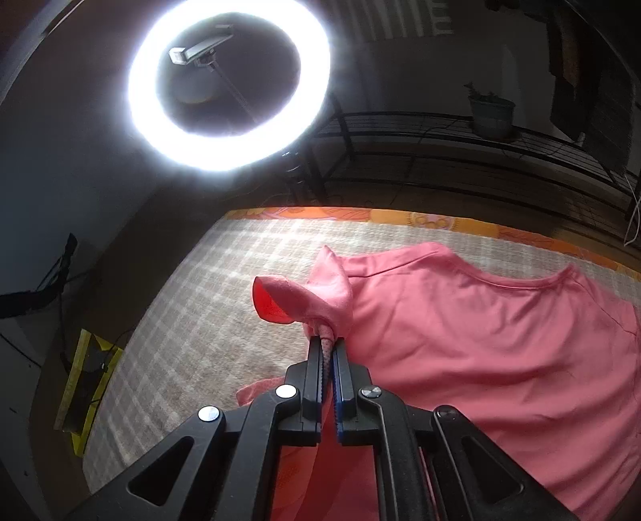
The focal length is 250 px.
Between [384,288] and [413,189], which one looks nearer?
[384,288]

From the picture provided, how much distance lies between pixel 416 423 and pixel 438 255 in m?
0.177

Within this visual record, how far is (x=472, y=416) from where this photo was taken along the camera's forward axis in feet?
0.407

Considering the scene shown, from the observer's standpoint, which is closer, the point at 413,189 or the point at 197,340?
the point at 197,340

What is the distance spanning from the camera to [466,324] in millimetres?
169

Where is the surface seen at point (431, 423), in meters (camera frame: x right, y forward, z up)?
(0.035, 0.063, -0.046)

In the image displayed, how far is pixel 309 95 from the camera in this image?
244 mm

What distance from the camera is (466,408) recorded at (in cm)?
13.1

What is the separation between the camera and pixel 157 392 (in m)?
0.220

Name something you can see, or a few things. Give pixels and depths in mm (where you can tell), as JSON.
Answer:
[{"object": "bright ring light", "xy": [228, 84]}, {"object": "black metal rack", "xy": [461, 148], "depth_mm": 868}, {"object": "blanket", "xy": [192, 321], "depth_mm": 273}]

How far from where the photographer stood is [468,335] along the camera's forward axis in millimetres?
163

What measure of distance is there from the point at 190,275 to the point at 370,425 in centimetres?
35.1

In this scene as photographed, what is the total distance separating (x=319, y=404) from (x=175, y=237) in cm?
131.0

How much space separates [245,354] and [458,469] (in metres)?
0.210

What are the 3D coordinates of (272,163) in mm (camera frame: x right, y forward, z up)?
(-73, 326, 165)

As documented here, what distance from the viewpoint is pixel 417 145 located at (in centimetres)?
95.3

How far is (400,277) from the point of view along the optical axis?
8.58 inches

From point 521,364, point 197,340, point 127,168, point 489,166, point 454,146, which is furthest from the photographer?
point 127,168
